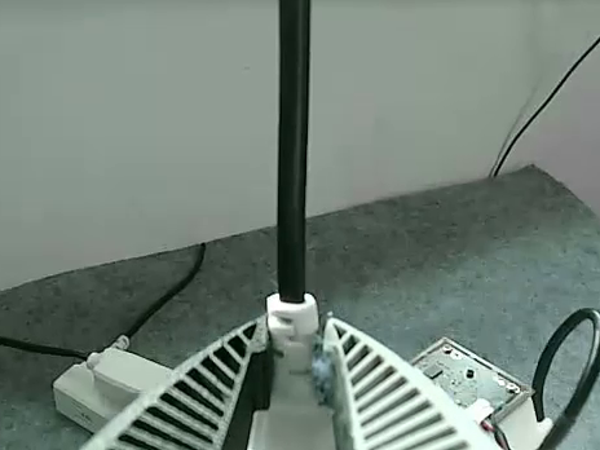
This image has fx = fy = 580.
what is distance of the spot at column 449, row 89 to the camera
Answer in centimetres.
57.0 cm
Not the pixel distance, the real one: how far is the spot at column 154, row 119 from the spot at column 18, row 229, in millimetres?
124 mm
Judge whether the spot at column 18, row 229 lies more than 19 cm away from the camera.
yes
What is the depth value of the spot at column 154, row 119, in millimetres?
426 mm
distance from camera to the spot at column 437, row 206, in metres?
0.620 m
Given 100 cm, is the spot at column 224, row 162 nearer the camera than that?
yes
